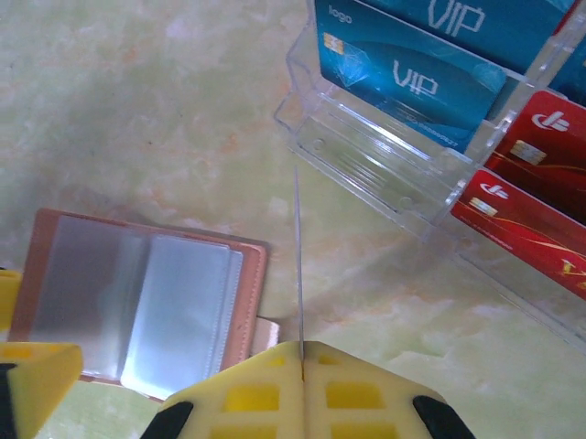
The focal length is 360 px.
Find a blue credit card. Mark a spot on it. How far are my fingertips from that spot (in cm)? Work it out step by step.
Where the fingertips would meet: pixel (302, 359), depth ≈ 9.3 cm
Blue credit card: pixel (440, 89), depth ≈ 14.3 cm
Ahead = object depth − fingertip depth = 14.3 − 9.3 = 5.0 cm
Right of the fingertips ≈ 5.7 cm
Down from the fingertips ≈ -8.9 cm
Straight-line distance = √(ahead² + right² + down²) = √(5.0² + 5.7² + (-8.9)²) = 11.7 cm
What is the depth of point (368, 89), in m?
0.17
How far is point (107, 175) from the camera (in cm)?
26.3
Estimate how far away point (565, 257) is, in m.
0.14
